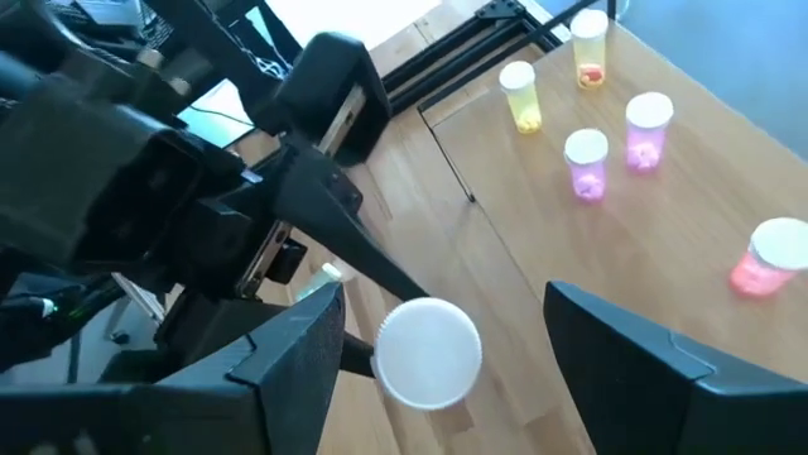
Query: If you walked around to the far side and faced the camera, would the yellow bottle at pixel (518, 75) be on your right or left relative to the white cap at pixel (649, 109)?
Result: right
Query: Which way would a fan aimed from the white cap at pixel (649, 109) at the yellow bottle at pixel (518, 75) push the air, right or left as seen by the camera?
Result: left
